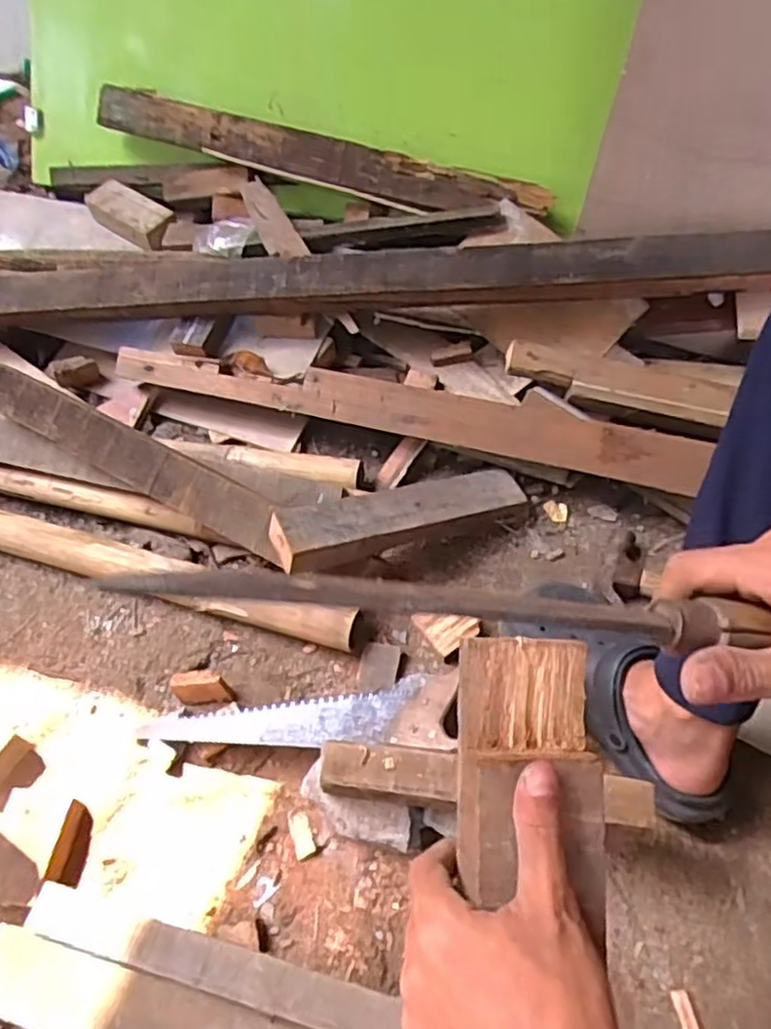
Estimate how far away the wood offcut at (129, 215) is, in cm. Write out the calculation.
Edge pixels: (85, 194), (163, 236)
True size ≈ 13.6 cm
Size in pixels = √((163 − 85)² + (236 − 194)²) = 89 px
Focal length ≈ 720 px
Depth = focal length × true size / size in pixels = 720 × 13.6 / 89 = 110.0 cm
